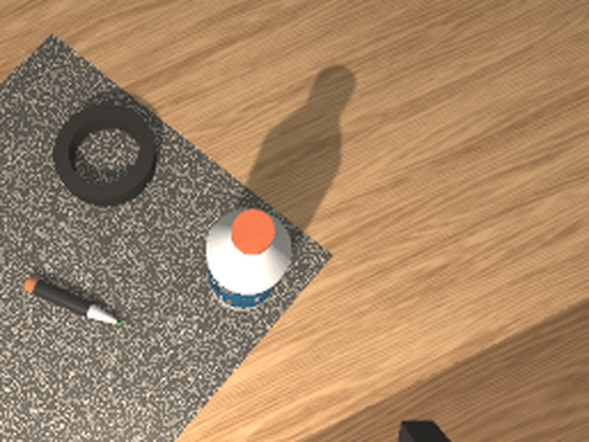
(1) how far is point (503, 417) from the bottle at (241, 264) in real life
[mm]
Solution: 1101 millimeters.
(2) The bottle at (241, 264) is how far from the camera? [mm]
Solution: 372 millimeters.
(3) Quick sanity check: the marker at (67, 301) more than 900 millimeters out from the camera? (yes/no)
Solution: No.
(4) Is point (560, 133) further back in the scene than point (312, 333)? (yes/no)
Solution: Yes.
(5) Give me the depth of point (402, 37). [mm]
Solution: 626 millimeters.
